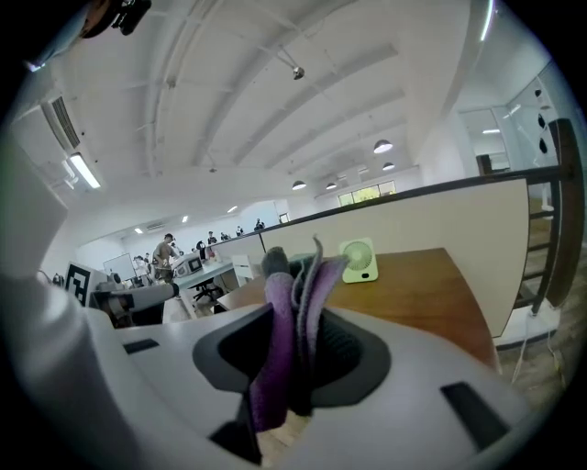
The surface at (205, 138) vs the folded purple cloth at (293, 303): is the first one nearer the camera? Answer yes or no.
no
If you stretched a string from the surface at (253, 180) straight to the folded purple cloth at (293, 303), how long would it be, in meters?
5.272
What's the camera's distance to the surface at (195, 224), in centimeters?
450.6
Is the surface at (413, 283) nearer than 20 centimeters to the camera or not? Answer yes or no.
no
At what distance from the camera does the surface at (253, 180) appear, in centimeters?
470.7
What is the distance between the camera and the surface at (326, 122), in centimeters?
326.4
